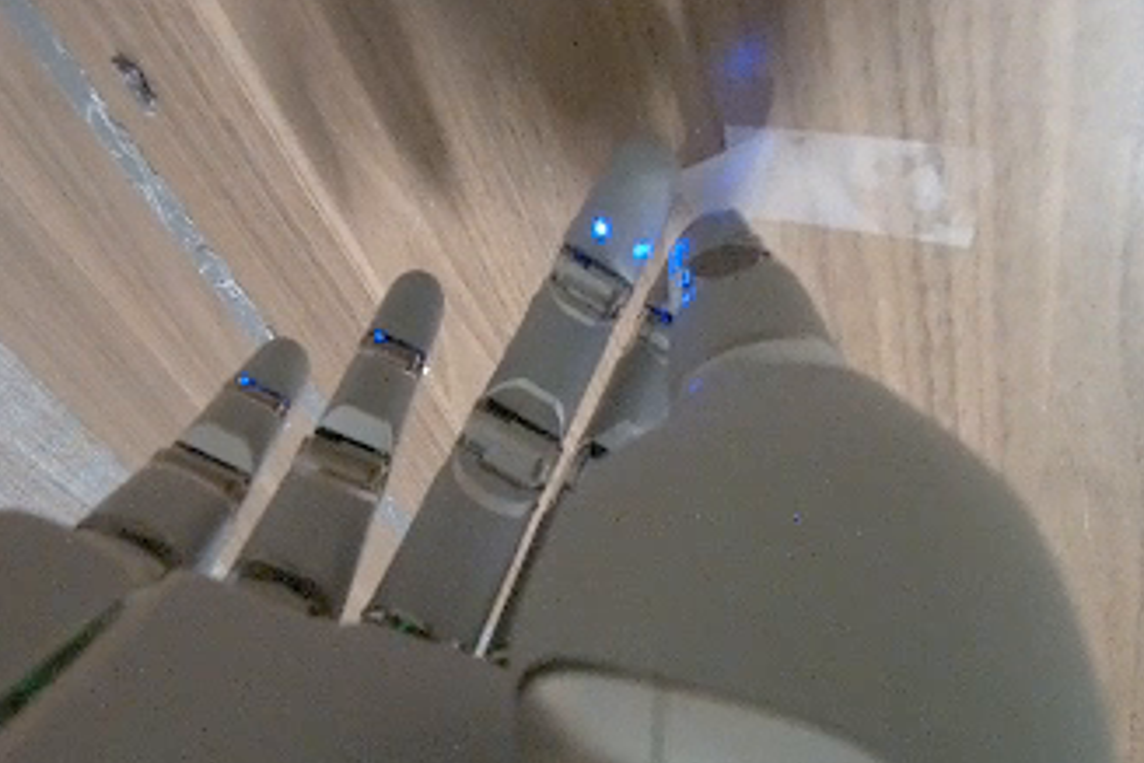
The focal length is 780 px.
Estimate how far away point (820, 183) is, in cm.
15.0
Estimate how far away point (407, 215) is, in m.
0.213
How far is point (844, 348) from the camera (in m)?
0.174
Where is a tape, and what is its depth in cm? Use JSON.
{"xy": [855, 183], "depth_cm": 14.7}
